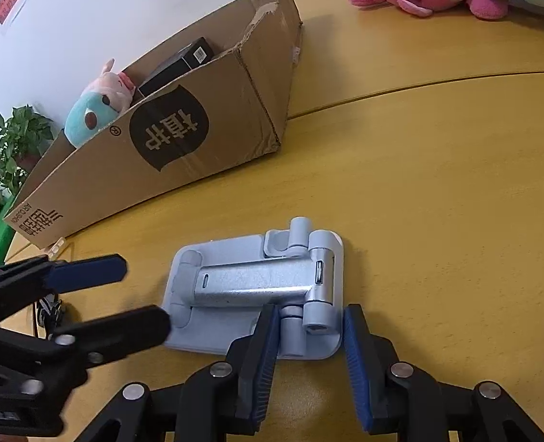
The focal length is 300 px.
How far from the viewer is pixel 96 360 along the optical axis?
0.288 ft

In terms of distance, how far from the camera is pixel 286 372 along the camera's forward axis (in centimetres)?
12.1

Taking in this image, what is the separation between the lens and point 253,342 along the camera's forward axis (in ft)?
0.30

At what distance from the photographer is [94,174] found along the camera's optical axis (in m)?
0.23

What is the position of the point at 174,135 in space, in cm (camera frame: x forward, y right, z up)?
(19.2, -6.8, 5.9)

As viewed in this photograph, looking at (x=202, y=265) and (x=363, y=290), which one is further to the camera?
(x=202, y=265)

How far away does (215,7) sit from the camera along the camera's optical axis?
761 mm

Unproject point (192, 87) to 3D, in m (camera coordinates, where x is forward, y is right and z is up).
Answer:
(0.163, -0.050, 0.080)

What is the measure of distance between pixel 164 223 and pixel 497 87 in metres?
0.28

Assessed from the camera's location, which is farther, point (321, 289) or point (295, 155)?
point (295, 155)

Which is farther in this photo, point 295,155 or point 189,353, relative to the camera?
point 295,155

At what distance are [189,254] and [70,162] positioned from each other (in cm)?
15.6

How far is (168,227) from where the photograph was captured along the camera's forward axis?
224mm

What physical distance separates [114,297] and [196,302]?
116 mm

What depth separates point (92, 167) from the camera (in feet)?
0.71

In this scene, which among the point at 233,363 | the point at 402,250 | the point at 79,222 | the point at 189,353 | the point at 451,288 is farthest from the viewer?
the point at 79,222

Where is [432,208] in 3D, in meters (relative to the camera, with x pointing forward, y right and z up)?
(0.134, 0.080, 0.007)

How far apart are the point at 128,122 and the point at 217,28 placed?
34.5cm

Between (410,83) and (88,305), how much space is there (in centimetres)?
33.2

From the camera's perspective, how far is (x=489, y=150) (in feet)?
0.44

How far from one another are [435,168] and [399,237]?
0.05m

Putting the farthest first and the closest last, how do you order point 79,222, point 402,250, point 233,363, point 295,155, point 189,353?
point 79,222, point 295,155, point 189,353, point 402,250, point 233,363

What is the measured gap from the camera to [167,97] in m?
0.17
